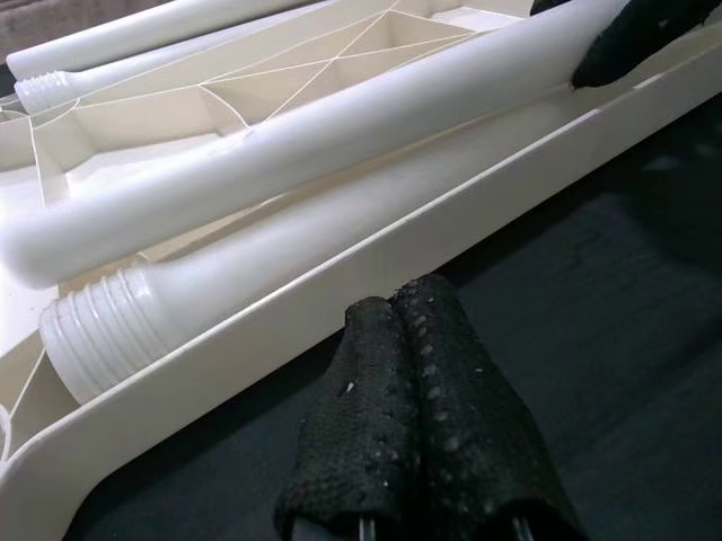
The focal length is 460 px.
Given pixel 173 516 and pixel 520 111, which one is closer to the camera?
pixel 173 516

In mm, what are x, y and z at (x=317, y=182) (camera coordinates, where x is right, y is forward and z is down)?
(-18, 174, -34)

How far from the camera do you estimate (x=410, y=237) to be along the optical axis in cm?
16.8

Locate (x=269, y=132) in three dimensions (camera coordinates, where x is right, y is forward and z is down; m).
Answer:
(-0.033, 0.158, -0.048)

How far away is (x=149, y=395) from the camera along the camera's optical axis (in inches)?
5.44

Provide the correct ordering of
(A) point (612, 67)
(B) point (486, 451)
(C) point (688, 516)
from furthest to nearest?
(A) point (612, 67)
(C) point (688, 516)
(B) point (486, 451)

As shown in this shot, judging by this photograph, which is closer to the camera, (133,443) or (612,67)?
(133,443)

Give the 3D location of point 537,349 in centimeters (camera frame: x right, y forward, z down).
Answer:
(6.1, 16.4, 2.8)

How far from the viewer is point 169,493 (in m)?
0.15

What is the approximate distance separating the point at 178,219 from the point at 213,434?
77 mm

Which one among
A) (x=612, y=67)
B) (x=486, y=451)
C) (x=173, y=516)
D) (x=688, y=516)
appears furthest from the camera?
(x=612, y=67)

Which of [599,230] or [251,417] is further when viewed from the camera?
[599,230]

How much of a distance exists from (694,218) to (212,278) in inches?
7.70

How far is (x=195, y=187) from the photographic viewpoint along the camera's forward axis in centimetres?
15.1

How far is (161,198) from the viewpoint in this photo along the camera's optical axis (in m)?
0.15

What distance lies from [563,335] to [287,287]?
3.93 inches

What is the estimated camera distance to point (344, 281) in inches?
6.29

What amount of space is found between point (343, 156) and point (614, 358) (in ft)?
0.39

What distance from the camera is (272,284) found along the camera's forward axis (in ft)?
0.52

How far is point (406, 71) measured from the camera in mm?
171

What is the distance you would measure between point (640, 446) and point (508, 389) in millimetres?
95

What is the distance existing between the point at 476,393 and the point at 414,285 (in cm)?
3.2

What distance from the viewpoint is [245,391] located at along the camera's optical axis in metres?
0.17
